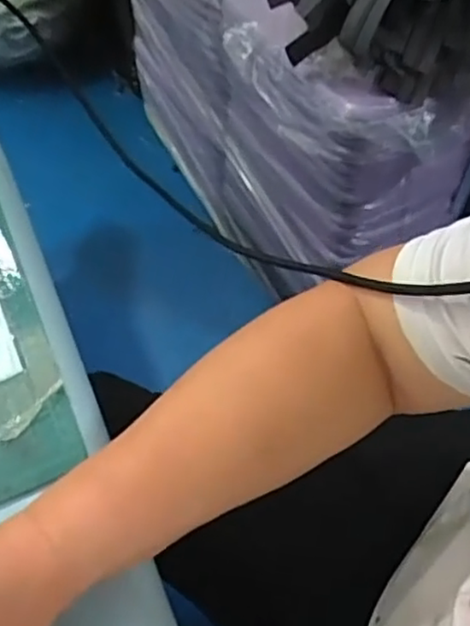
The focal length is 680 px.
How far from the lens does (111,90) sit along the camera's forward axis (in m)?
1.569

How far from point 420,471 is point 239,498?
18.6 cm

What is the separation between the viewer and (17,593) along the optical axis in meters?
0.291

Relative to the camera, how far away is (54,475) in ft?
1.220

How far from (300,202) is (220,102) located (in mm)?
238

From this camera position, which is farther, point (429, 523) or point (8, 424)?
point (429, 523)

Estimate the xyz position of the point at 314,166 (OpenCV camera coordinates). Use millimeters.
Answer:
(114, -210, 968)

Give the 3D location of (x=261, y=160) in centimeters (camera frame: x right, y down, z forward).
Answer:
(4.3, -24.7, 109.6)

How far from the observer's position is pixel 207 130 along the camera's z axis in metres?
1.230

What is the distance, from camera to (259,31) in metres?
0.976

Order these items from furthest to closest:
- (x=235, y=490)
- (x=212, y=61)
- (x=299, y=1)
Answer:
(x=212, y=61) → (x=299, y=1) → (x=235, y=490)

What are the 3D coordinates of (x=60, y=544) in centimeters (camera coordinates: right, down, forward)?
(-7.7, 10.3, 30.5)

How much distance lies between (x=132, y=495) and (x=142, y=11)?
46.22 inches

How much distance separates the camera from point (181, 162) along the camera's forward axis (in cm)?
139.4

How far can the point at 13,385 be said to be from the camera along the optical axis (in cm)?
40.2

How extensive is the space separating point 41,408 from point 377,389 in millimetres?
191

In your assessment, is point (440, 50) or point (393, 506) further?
point (440, 50)

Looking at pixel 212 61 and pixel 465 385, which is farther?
pixel 212 61

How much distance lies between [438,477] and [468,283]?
0.235m

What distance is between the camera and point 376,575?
48.0 centimetres

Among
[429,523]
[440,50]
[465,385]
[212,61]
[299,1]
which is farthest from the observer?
[212,61]

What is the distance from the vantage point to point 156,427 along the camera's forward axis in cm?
33.4

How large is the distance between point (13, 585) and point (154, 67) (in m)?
1.204
